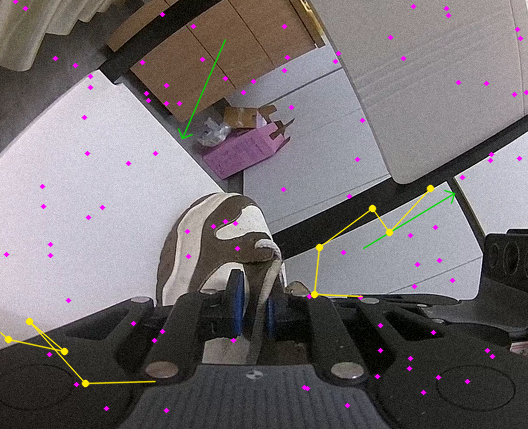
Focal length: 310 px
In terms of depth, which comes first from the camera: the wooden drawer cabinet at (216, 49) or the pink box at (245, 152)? The wooden drawer cabinet.
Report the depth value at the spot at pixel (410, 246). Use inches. Approx. 27.8 inches.
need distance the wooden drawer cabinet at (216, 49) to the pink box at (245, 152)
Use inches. Approx. 16.6 inches.
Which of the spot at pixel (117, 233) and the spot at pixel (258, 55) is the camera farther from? The spot at pixel (258, 55).
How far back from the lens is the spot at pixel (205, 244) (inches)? Approx. 8.0 inches.
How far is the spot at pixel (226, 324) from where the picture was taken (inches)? Approx. 3.8 inches.
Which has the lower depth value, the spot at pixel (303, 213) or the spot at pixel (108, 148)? The spot at pixel (108, 148).
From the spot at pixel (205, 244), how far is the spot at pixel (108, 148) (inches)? Approx. 4.2 inches.
